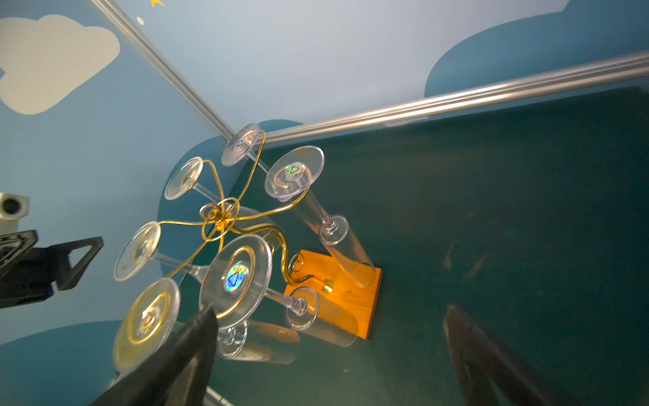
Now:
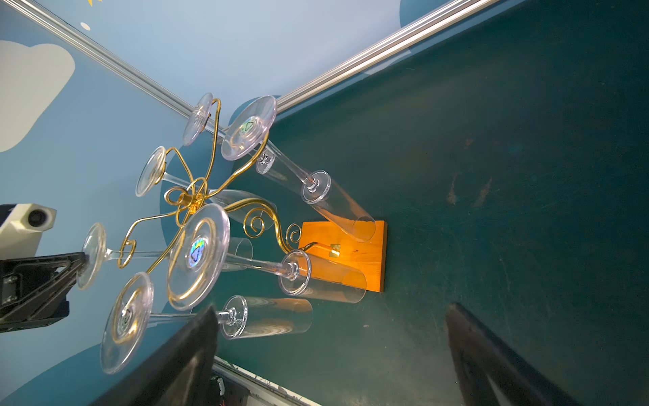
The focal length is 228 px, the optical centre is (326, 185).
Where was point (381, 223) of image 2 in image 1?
[379, 271]
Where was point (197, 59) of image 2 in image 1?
[234, 74]
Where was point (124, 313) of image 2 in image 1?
[144, 315]
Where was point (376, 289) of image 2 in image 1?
[363, 336]
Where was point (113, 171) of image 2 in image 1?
[126, 156]
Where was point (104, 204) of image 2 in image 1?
[109, 185]
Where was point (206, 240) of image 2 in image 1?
[246, 268]
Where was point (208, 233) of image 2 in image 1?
[248, 262]
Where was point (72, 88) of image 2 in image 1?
[111, 71]
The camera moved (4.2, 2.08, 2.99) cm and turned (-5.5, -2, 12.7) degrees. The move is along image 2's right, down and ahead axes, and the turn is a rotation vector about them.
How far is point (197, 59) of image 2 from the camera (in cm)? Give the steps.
Same point in image 1: (234, 74)
Lens distortion: small, but non-square pixels can throw off triangulation
Depth by eye ≈ 68.5 cm
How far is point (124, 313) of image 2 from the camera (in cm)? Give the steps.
Same point in image 1: (144, 315)
Lens distortion: small, but non-square pixels can throw off triangulation
Depth by eye ≈ 20.1 cm
